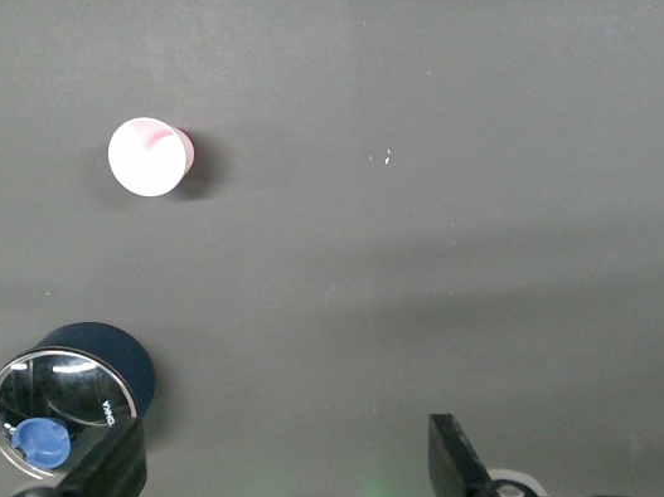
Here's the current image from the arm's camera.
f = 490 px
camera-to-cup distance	19.6 in
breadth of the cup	3.2 in
